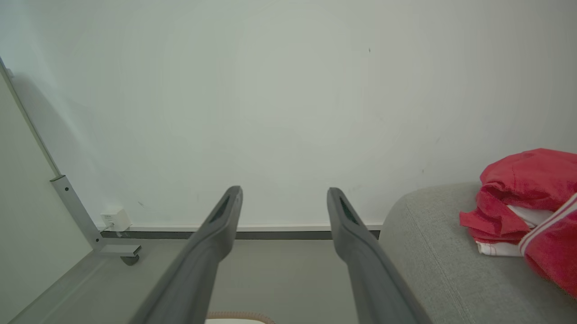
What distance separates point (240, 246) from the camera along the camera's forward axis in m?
0.84

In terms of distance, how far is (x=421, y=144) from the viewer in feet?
1.97

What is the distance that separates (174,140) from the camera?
0.72m

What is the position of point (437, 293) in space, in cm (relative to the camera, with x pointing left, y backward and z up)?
(-18.2, -25.9, -13.8)

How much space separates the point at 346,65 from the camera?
54.5 cm

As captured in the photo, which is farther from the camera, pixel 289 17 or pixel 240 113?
pixel 240 113

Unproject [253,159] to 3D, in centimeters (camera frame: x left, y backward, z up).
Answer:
(11.0, -70.8, 6.8)

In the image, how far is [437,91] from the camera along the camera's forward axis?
0.53 m

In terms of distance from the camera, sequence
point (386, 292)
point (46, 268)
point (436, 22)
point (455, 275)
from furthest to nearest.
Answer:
point (46, 268) > point (436, 22) > point (455, 275) > point (386, 292)

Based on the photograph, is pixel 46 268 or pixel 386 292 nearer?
pixel 386 292

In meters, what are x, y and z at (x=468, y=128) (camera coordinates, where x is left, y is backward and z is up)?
(-0.474, -0.560, 0.135)

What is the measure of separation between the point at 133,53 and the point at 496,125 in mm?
1015

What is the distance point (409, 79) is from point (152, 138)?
0.79 m

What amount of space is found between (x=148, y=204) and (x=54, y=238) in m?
0.29

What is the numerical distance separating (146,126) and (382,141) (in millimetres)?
745

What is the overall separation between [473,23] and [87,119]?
3.797 feet

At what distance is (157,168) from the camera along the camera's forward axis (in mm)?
789

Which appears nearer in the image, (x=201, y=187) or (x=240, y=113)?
(x=240, y=113)

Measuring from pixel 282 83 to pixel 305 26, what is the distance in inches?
5.59

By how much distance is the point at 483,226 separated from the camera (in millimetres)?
260

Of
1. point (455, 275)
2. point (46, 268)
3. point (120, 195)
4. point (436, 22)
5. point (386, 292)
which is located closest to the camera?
point (386, 292)

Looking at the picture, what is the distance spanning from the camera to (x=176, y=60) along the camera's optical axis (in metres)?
0.61

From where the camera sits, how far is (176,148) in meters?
0.74
